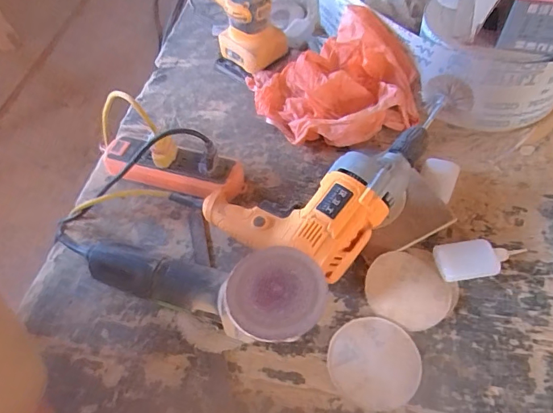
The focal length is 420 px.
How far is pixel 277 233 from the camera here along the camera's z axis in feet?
1.624

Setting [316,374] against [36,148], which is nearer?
[316,374]

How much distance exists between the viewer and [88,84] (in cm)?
195.9

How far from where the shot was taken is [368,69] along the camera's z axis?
0.628 metres

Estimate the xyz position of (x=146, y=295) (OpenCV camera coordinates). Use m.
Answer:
(-0.143, 0.098, 0.463)

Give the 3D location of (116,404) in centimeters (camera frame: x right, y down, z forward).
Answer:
(-16.7, 20.8, 43.8)

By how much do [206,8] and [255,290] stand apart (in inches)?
27.36

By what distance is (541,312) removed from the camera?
0.460m

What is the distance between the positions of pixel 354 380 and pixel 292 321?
121 millimetres

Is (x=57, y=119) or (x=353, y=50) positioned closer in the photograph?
(x=353, y=50)

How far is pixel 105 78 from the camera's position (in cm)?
204.0

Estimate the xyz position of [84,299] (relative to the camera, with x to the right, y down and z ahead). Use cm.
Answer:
(-23.3, 11.3, 50.9)

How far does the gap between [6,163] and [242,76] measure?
1420mm

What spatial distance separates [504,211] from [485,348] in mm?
185

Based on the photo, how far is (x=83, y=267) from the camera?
53.6cm

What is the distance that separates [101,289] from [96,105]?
1.506m

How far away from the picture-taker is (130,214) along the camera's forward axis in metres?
0.584

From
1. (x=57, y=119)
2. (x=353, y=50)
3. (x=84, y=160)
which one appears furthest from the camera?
(x=57, y=119)

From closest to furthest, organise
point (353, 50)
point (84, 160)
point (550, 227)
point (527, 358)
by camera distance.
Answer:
point (527, 358) < point (550, 227) < point (353, 50) < point (84, 160)

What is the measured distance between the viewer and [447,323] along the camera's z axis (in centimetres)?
46.3

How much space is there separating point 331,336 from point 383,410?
8.9cm

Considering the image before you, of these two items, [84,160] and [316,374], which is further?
[84,160]

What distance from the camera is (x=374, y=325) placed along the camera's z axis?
46.7 centimetres
